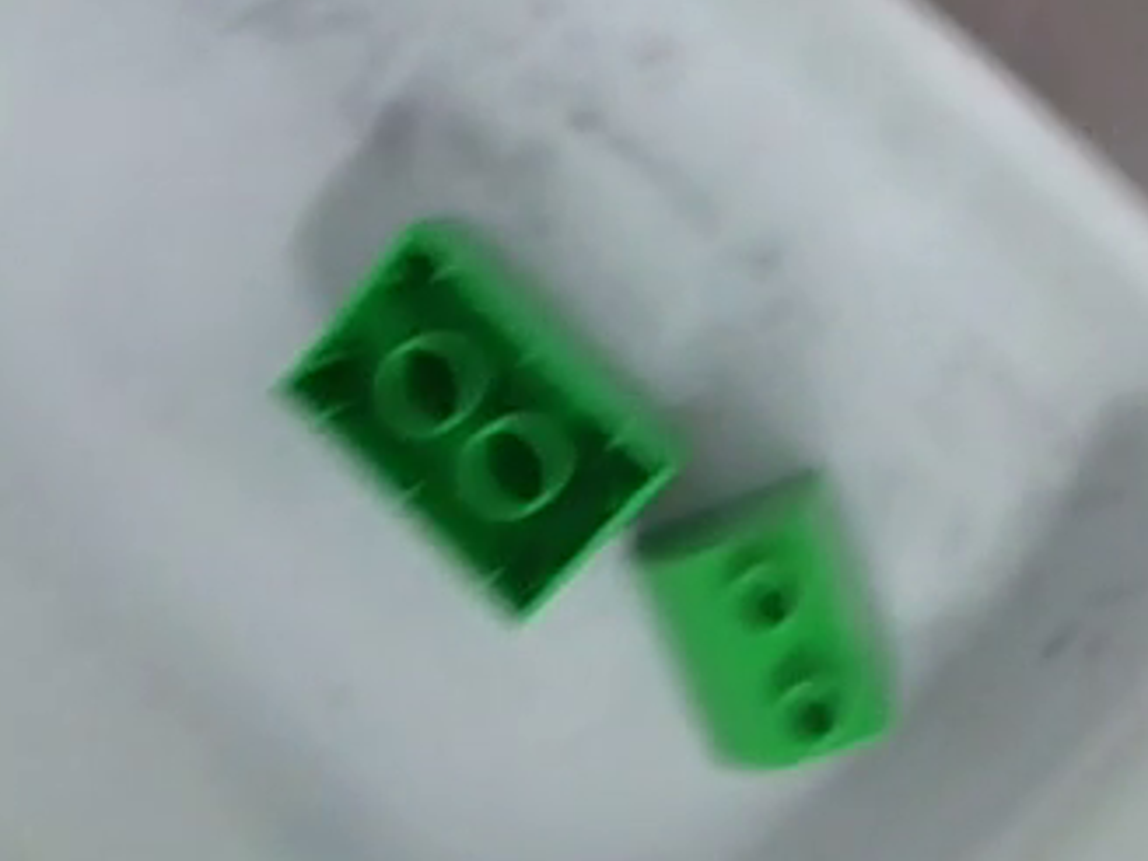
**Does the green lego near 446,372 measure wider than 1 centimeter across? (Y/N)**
Y.

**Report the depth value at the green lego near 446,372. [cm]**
19.6 centimeters.

